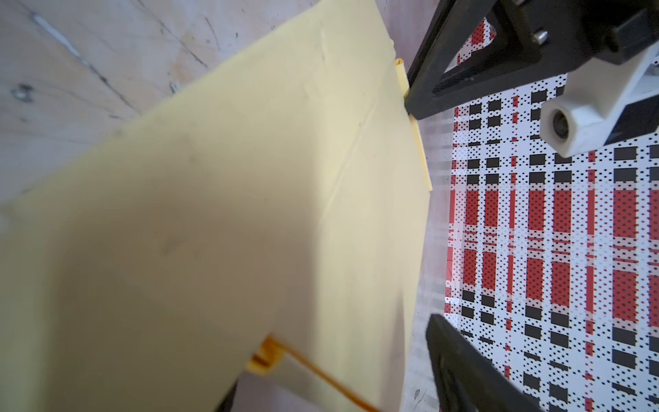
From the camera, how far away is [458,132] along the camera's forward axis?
511 millimetres

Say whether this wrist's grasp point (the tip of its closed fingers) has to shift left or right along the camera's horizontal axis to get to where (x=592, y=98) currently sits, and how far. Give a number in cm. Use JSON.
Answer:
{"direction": "right", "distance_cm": 15.1}

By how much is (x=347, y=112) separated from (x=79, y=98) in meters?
0.080

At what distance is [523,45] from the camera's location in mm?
114

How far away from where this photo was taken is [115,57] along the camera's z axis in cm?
6.7

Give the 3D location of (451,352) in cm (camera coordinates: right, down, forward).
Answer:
(3.5, 4.3, 7.0)

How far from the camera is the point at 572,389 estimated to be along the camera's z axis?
37.2 cm

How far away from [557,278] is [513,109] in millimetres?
300

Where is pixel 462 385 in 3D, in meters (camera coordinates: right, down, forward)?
(0.035, 0.047, 0.063)

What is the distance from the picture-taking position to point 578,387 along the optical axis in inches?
14.51

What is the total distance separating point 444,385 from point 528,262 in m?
0.472

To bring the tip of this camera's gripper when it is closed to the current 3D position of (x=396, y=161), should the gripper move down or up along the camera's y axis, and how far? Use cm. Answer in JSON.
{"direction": "up", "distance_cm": 7.0}

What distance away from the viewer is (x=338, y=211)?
0.266ft

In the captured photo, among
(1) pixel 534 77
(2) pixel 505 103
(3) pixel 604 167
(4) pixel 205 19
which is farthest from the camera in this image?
(2) pixel 505 103

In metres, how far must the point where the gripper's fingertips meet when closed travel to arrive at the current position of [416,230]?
0.078

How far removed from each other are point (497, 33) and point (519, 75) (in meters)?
0.033

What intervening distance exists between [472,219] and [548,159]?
0.159 meters

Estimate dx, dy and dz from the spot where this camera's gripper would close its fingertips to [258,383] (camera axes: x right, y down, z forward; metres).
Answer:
(-0.035, 0.030, 0.015)

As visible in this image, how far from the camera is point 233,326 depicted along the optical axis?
0.214 ft

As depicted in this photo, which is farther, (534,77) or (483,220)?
(483,220)

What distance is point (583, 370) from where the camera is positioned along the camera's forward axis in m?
0.366

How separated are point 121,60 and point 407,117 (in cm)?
13.2

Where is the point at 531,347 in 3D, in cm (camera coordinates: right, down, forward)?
(34.9, 24.2, 40.7)

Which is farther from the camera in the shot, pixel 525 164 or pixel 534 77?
pixel 525 164

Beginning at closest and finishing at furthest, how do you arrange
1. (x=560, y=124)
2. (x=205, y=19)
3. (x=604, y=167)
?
(x=205, y=19), (x=560, y=124), (x=604, y=167)

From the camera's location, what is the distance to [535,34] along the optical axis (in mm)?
105

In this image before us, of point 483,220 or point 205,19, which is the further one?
point 483,220
